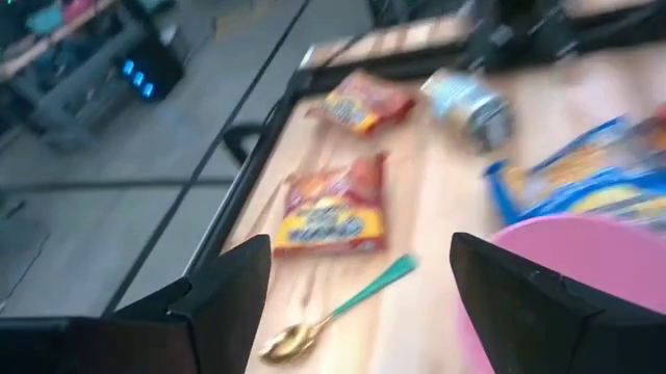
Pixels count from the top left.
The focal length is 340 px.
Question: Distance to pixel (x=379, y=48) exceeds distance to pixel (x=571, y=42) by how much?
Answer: 21.2 cm

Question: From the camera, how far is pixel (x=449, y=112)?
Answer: 40.2 cm

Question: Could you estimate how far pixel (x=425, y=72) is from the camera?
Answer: 52.6 cm

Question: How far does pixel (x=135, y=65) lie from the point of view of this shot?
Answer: 311.5 cm

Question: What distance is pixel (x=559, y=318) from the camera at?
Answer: 6.3 cm

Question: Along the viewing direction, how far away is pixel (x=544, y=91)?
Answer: 42.5 cm

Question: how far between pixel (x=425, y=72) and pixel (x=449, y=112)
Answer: 15.5 cm

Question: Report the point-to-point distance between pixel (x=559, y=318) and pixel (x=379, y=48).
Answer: 65.1 cm

